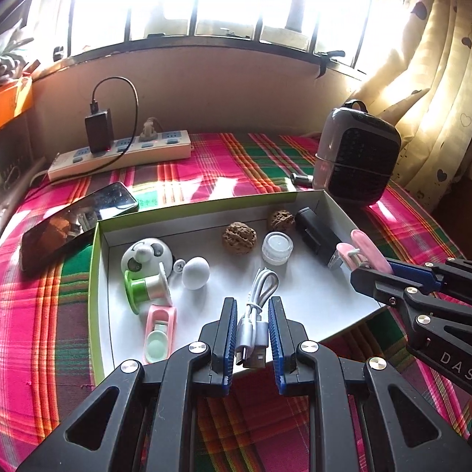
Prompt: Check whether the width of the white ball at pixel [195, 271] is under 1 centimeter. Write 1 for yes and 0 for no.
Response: 0

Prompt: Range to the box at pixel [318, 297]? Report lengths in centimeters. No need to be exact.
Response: 19

